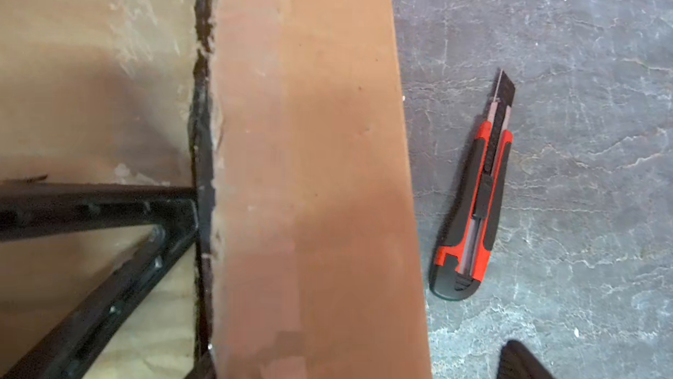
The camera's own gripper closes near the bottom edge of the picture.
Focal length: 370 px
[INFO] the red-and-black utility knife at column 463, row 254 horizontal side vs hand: Right.
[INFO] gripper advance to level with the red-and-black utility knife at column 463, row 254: 163 mm.
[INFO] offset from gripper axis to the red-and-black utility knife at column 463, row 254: Right 81 mm and down 108 mm.
